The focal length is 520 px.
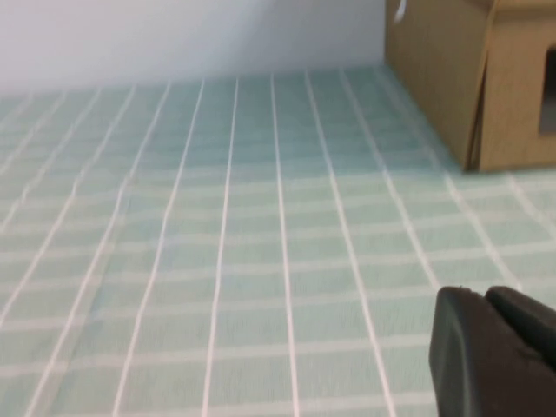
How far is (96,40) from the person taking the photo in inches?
24.32

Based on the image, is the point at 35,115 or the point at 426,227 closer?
the point at 426,227

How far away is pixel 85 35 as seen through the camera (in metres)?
0.614

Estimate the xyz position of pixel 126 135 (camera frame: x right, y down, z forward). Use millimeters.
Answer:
(-146, -81, 528)

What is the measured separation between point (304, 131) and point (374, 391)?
0.302 metres

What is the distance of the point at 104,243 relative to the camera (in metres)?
0.373

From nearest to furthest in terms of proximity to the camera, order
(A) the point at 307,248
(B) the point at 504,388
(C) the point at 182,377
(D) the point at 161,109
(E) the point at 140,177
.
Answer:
(B) the point at 504,388
(C) the point at 182,377
(A) the point at 307,248
(E) the point at 140,177
(D) the point at 161,109

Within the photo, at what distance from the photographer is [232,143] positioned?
495 mm

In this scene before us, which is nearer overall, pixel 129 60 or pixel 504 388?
pixel 504 388

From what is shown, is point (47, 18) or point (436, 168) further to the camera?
point (47, 18)

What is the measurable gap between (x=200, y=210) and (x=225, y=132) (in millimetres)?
141

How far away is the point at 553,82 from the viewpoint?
0.369 m

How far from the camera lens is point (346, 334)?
284mm

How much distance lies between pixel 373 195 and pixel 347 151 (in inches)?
3.07

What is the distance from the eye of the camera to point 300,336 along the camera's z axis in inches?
11.23

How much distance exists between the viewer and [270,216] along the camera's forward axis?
385 mm

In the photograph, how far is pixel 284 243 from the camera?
35.6 centimetres

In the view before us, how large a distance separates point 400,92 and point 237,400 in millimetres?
411

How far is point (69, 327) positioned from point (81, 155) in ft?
0.769

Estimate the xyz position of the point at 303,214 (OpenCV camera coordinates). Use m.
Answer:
(0.023, -0.001, 0.385)

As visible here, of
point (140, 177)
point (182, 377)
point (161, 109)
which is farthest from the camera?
point (161, 109)

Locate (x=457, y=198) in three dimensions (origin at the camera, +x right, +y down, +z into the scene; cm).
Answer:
(13.5, -1.3, 38.8)

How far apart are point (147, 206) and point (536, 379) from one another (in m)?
0.360
